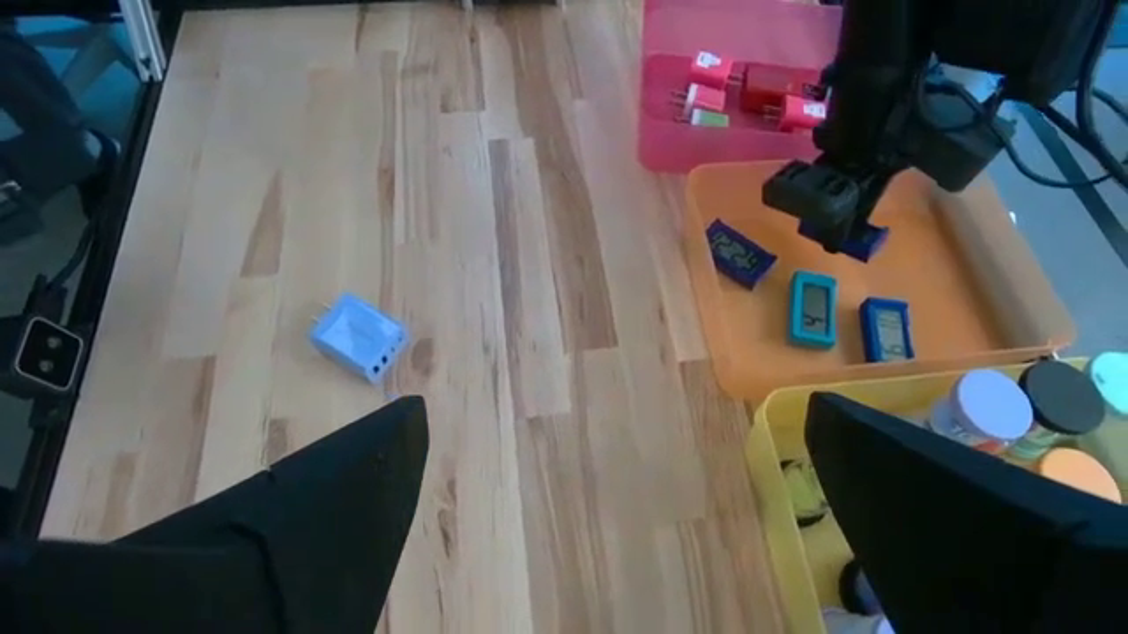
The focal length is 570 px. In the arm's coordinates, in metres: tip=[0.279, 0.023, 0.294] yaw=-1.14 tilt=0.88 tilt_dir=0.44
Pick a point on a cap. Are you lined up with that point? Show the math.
Cap: at (1067, 404)
Spot straight below the gripper: (592, 574)
Gap right in the picture ≈ 0.283 m
Gap up in the picture ≈ 0.084 m
Picture right, in the arm's axes = (cos(yaw), sin(yaw)) = (cos(-1.14), sin(-1.14)) = (0.418, -0.909)
Picture up, in the arm's axes = (-sin(yaw), cos(yaw)) = (0.909, 0.418)
Move = gap right × picture right + gap up × picture up = 0.283 × (0.418, -0.909) + 0.084 × (0.909, 0.418) = (0.195, -0.222) m
Goal = tip + move = (0.279, 0.023) + (0.195, -0.222) = (0.474, -0.199) m
Length of the move = √(0.195² + (-0.222)²) = 0.295 m
Lined up (within 0.02 m)? 0.295 ≥ 0.02, so no
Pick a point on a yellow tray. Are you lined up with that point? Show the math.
Yellow tray: at (910, 398)
Spot straight below the gripper: (592, 574)
Gap right in the picture ≈ 0.226 m
Gap up in the picture ≈ 0.111 m
Picture right, in the arm's axes = (cos(yaw), sin(yaw)) = (cos(-1.14), sin(-1.14)) = (0.418, -0.909)
Picture up, in the arm's axes = (-sin(yaw), cos(yaw)) = (0.909, 0.418)
Move = gap right × picture right + gap up × picture up = 0.226 × (0.418, -0.909) + 0.111 × (0.909, 0.418) = (0.195, -0.159) m
Goal = tip + move = (0.279, 0.023) + (0.195, -0.159) = (0.474, -0.136) m
Length of the move = √(0.195² + (-0.159)²) = 0.252 m
Lined up (within 0.02 m)? 0.252 ≥ 0.02, so no
